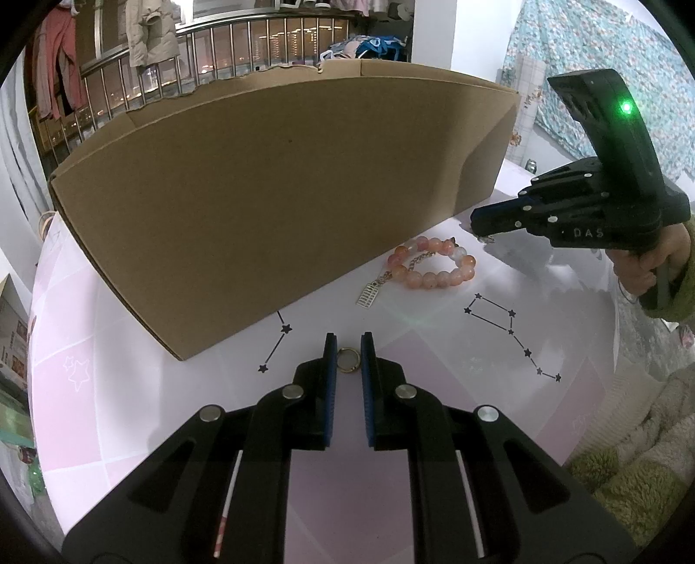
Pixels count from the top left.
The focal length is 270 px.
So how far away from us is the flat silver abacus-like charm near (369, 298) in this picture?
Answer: 6.0 inches.
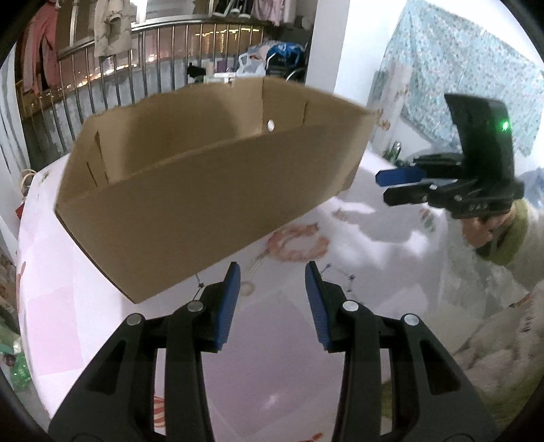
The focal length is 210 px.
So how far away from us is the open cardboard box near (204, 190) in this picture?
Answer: 4.7 inches.
